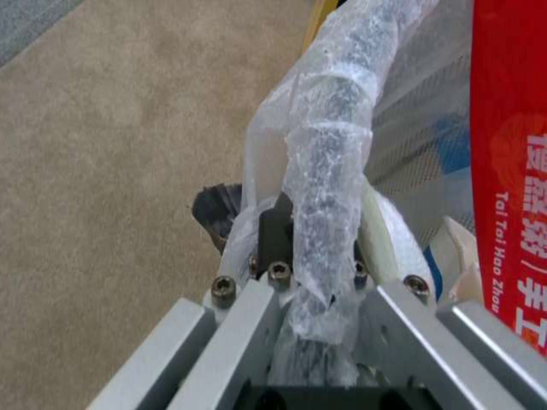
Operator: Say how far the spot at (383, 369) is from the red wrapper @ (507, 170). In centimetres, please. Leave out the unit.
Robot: 10.8
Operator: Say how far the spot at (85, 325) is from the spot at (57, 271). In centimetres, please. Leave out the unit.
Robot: 7.7
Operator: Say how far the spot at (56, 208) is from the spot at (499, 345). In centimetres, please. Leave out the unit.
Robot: 54.3
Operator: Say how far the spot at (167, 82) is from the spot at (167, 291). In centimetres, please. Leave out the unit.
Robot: 37.9
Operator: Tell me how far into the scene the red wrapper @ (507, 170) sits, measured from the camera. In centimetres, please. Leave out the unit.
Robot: 13.6
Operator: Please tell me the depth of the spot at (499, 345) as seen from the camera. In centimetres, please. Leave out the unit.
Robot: 7.3
